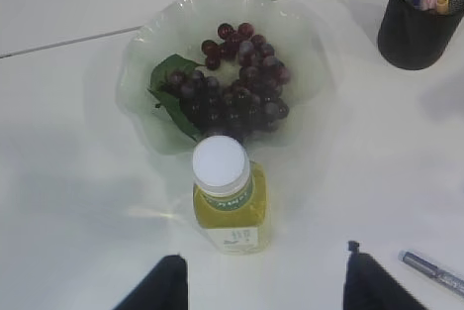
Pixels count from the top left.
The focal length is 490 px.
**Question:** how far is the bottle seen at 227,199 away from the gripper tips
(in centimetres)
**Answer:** 23.2

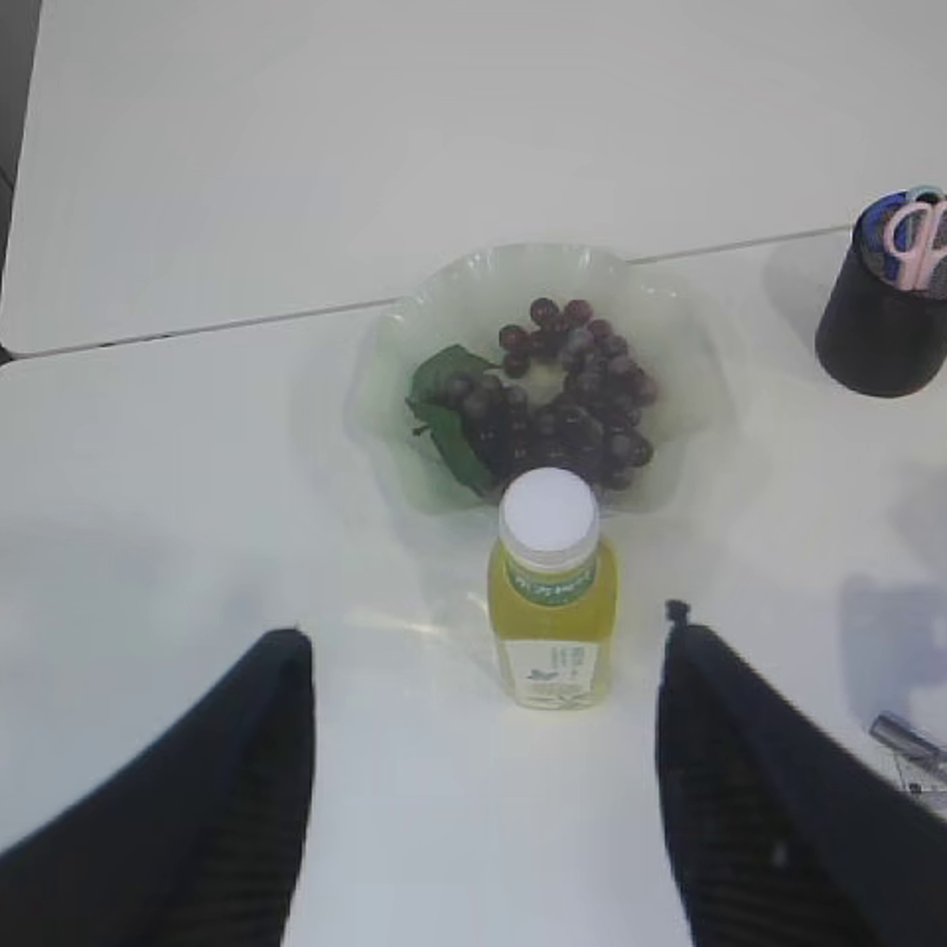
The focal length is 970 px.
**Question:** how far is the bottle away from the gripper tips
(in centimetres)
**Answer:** 30.0

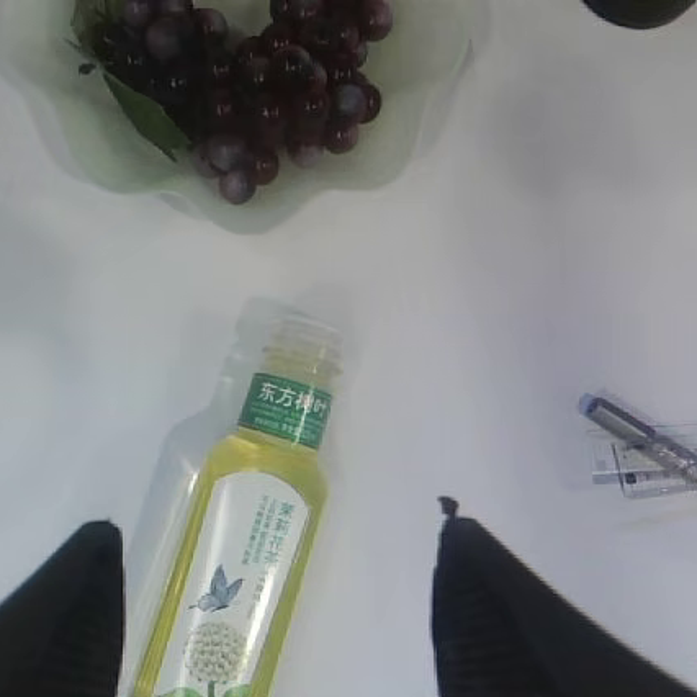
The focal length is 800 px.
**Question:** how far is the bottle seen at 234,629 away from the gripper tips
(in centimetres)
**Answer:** 24.1

